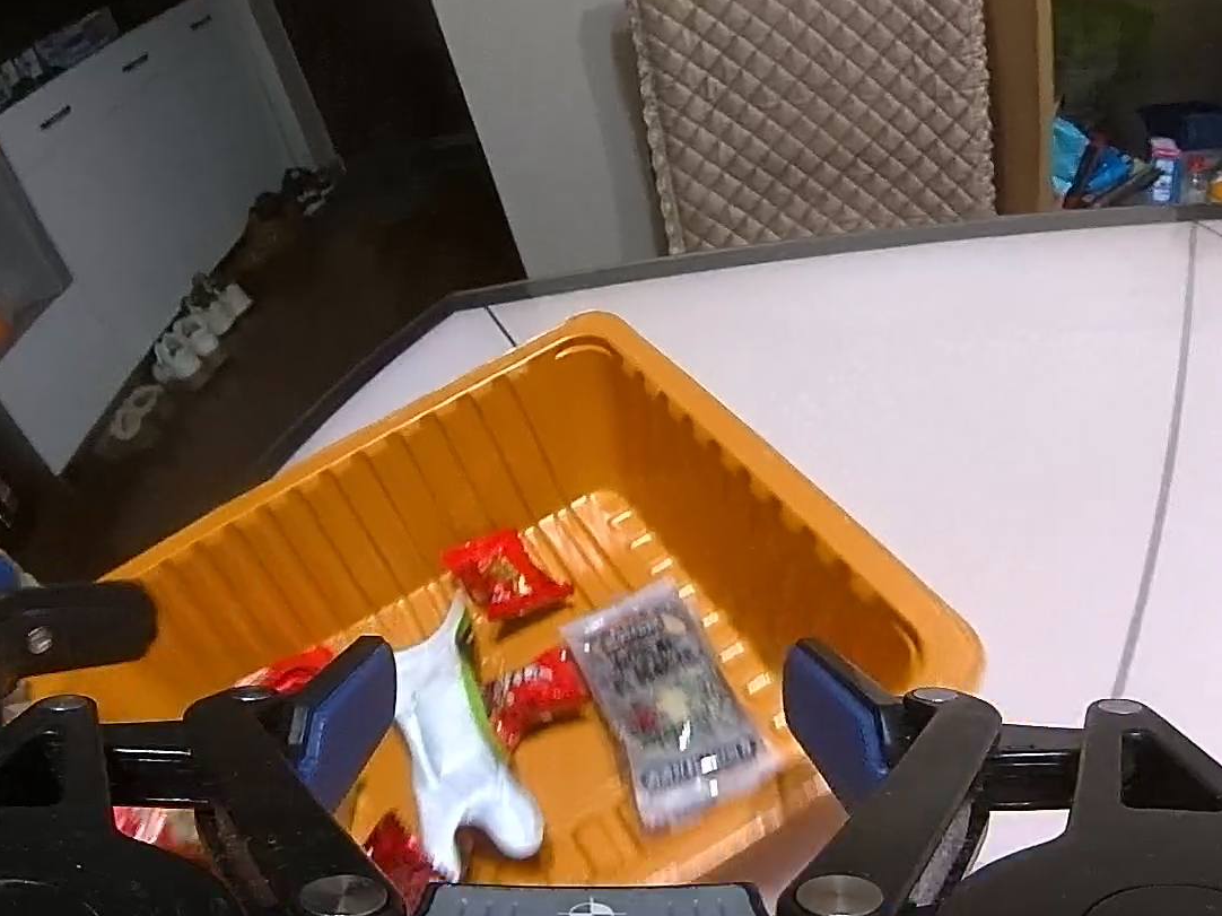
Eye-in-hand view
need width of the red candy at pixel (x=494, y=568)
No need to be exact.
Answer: about 3 centimetres
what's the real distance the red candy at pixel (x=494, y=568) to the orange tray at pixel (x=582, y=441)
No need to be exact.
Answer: about 7 centimetres
